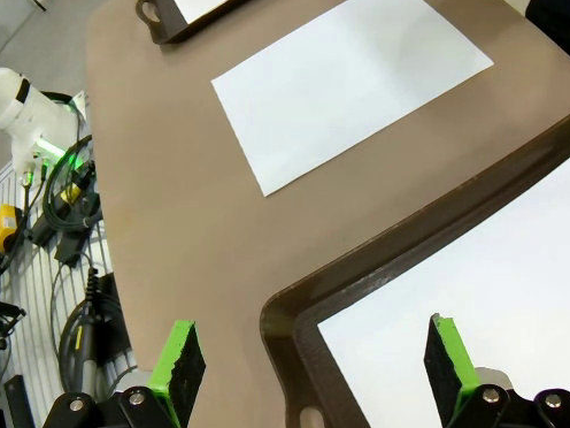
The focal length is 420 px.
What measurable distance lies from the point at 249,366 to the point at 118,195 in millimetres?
298

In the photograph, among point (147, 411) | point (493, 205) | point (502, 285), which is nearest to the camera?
point (147, 411)

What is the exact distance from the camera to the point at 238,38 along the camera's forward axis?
56.1 cm

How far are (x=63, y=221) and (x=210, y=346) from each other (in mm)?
496

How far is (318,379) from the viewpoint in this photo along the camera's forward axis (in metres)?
0.35

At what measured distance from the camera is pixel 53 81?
2.58 meters

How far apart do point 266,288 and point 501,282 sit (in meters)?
0.22

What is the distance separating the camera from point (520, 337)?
0.968 ft

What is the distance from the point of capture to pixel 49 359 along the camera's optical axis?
670 millimetres

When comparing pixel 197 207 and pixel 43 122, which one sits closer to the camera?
pixel 197 207

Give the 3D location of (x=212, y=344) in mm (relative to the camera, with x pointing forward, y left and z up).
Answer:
(403, 75, -132)

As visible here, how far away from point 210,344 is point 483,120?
360 millimetres

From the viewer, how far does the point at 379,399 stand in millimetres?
321

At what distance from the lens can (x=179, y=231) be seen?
470mm

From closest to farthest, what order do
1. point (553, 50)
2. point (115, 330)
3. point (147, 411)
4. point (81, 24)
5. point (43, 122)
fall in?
point (147, 411) < point (553, 50) < point (115, 330) < point (43, 122) < point (81, 24)

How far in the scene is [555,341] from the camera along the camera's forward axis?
0.28m

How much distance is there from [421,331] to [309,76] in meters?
0.32

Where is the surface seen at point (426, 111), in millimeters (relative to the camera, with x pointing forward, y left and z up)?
(409, -149, 108)

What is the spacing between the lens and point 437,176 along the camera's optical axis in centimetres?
38.0

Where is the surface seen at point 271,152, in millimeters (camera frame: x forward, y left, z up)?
(461, 15, 69)

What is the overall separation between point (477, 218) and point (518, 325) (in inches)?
4.06

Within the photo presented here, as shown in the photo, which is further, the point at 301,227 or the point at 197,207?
the point at 197,207

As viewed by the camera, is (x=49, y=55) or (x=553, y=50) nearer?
(x=553, y=50)
